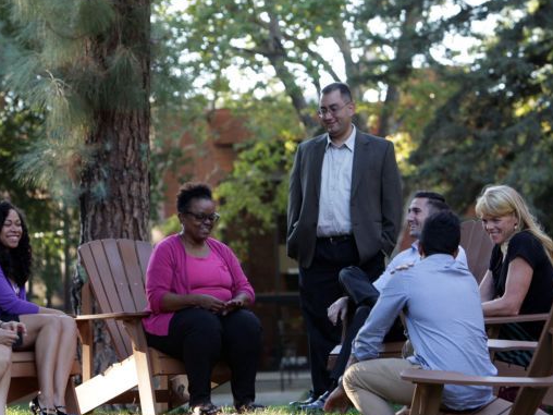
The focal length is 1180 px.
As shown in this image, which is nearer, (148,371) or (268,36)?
(148,371)

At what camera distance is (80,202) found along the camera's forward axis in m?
9.54

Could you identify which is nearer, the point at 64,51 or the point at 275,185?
the point at 64,51

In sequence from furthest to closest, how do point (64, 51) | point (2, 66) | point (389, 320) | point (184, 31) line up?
point (184, 31)
point (2, 66)
point (64, 51)
point (389, 320)

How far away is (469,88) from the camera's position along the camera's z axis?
1850 cm

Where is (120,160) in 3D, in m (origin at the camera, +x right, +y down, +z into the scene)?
(-1.26, -0.38, 9.45)

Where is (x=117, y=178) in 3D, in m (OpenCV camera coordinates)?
(-1.29, -0.24, 9.47)

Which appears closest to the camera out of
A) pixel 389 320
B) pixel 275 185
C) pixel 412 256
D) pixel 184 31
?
pixel 389 320

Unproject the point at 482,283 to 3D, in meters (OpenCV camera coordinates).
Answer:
(1.18, 0.44, 6.75)

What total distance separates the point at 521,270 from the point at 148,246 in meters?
3.00

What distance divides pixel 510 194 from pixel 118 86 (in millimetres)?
3808

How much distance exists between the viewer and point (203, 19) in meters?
20.9

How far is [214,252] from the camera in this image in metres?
7.34

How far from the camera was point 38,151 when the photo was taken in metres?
9.47

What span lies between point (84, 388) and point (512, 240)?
10.0 ft

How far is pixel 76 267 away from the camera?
31.5 ft

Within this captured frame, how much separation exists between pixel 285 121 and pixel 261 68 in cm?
195

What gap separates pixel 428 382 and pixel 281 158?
19.7 m

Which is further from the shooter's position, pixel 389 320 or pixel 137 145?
pixel 137 145

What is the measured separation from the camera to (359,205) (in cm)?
686

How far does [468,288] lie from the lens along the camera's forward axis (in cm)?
503

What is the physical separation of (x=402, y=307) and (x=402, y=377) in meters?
0.54

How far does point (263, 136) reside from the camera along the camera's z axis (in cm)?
2356
